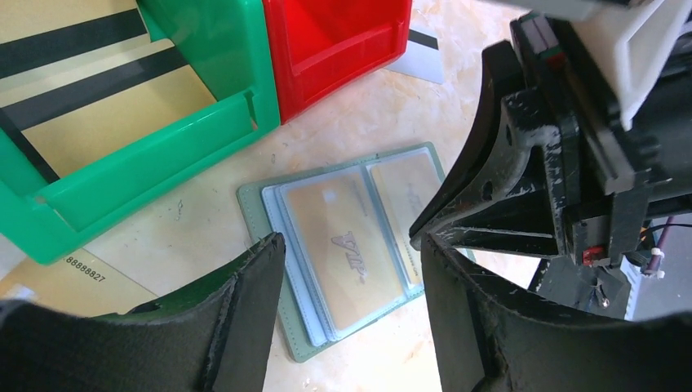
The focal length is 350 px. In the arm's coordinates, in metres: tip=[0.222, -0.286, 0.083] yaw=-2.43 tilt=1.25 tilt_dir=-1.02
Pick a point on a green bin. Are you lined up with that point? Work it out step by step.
Green bin: pixel (59, 212)
Spot straight below the gripper: (301, 262)
Gap right in the picture ≈ -0.107 m
Gap up in the picture ≈ 0.005 m
Picture right, in the arm's axes = (cos(yaw), sin(yaw)) = (cos(-2.43), sin(-2.43)) = (-0.757, -0.653)
Picture up, in the arm's axes = (-sin(yaw), cos(yaw)) = (0.653, -0.757)
Move = gap right · picture right + gap up · picture up = -0.107 · (-0.757, -0.653) + 0.005 · (0.653, -0.757) = (0.084, 0.066) m
New position = tip + move = (0.222, -0.286) + (0.084, 0.066) = (0.306, -0.220) m
Length of the move = √(0.084² + 0.066²) = 0.107 m
Lined up (within 0.02 m)? 0.107 ≥ 0.02, so no
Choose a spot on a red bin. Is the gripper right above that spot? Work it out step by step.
Red bin: pixel (352, 49)
Spot straight below the gripper: (301, 262)
Gap right in the picture ≈ 0.010 m
Gap up in the picture ≈ 0.123 m
Picture right, in the arm's axes = (cos(yaw), sin(yaw)) = (cos(-2.43), sin(-2.43)) = (-0.757, -0.653)
Picture up, in the arm's axes = (-sin(yaw), cos(yaw)) = (0.653, -0.757)
Move = gap right · picture right + gap up · picture up = 0.010 · (-0.757, -0.653) + 0.123 · (0.653, -0.757) = (0.073, -0.100) m
New position = tip + move = (0.222, -0.286) + (0.073, -0.100) = (0.295, -0.386) m
Length of the move = √(0.073² + (-0.100)²) = 0.124 m
Lined up (within 0.02 m)? 0.124 ≥ 0.02, so no
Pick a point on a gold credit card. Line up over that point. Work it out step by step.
Gold credit card: pixel (407, 181)
Spot straight below the gripper: (301, 262)
Gap right in the picture ≈ 0.082 m
Gap up in the picture ≈ 0.067 m
Picture right, in the arm's axes = (cos(yaw), sin(yaw)) = (cos(-2.43), sin(-2.43)) = (-0.757, -0.653)
Picture up, in the arm's axes = (-sin(yaw), cos(yaw)) = (0.653, -0.757)
Move = gap right · picture right + gap up · picture up = 0.082 · (-0.757, -0.653) + 0.067 · (0.653, -0.757) = (-0.018, -0.104) m
New position = tip + move = (0.222, -0.286) + (-0.018, -0.104) = (0.204, -0.390) m
Length of the move = √((-0.018)² + (-0.104)²) = 0.106 m
Already lined up (within 0.02 m)? 0.106 ≥ 0.02, so no
